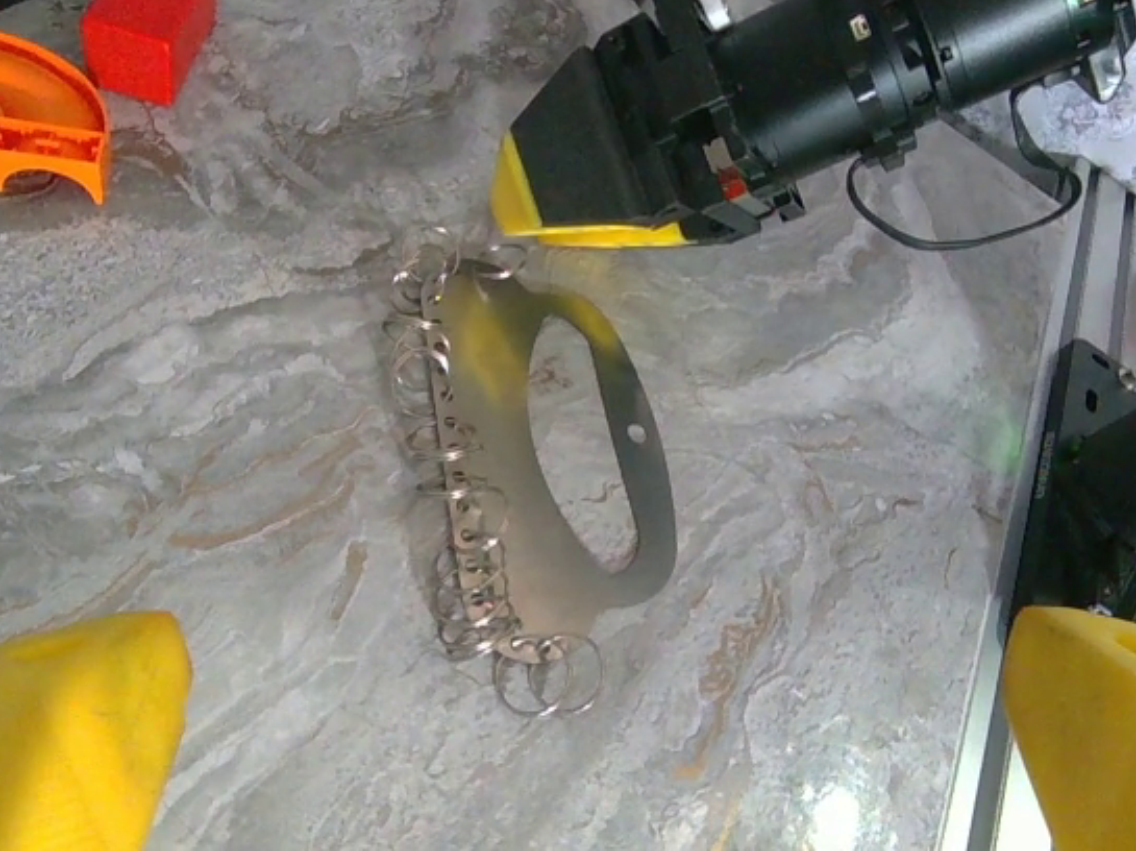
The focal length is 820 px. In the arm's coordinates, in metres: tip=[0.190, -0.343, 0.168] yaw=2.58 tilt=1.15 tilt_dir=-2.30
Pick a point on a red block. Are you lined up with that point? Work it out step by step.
Red block: at (146, 26)
Spot straight below the gripper: (383, 843)
Gap right in the picture ≈ -0.130 m
Gap up in the picture ≈ 0.240 m
Picture right, in the arm's axes = (cos(yaw), sin(yaw)) = (cos(2.58), sin(2.58)) = (-0.846, 0.533)
Picture up, in the arm's axes = (-sin(yaw), cos(yaw)) = (-0.533, -0.846)
Move = gap right × picture right + gap up × picture up = -0.130 × (-0.846, 0.533) + 0.240 × (-0.533, -0.846) = (-0.018, -0.272) m
New position = tip + move = (0.190, -0.343) + (-0.018, -0.272) = (0.172, -0.615) m
Length of the move = √((-0.018)² + (-0.272)²) = 0.273 m
Lined up (within 0.02 m)? 0.273 ≥ 0.02, so no
